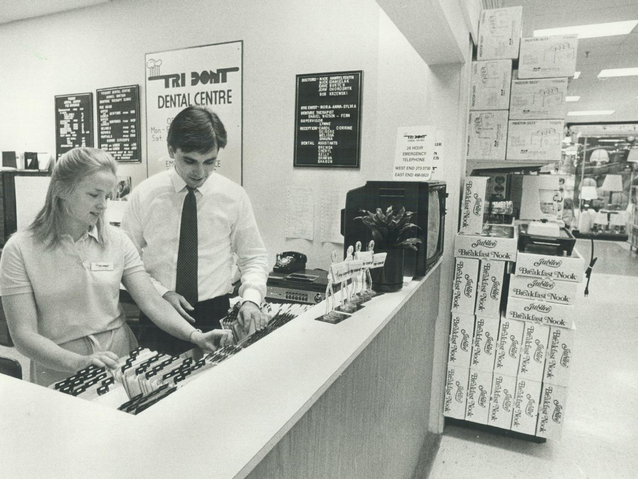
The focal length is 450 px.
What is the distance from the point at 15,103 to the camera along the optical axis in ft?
14.9

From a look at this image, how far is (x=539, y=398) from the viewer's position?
8.73ft

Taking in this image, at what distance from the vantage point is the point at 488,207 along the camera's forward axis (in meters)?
3.90

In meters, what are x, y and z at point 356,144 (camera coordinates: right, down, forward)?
(0.26, -0.66, 3.11)

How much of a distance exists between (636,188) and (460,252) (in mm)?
9154

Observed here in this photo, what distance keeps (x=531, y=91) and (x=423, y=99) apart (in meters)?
0.64

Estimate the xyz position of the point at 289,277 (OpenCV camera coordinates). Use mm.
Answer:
(-191, 250, 2964)

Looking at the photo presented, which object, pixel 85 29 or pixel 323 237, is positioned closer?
pixel 323 237

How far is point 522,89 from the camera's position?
8.90 ft

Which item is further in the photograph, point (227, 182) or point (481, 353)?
point (481, 353)

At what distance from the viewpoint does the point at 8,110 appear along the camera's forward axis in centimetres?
460

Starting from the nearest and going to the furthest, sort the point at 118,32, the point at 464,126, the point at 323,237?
the point at 464,126 → the point at 323,237 → the point at 118,32

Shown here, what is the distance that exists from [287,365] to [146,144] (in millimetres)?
3337

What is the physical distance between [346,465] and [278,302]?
5.92 ft

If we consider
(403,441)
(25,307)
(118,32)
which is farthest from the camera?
(118,32)

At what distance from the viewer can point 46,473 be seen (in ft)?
2.08

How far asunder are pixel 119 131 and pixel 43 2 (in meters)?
1.30

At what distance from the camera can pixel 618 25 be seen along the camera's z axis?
4661mm

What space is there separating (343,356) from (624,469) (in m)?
2.34

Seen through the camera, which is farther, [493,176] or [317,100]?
[493,176]

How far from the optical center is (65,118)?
4.26 m

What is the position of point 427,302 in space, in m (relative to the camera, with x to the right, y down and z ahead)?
(0.56, 0.32, 2.32)

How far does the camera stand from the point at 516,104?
2.74 meters
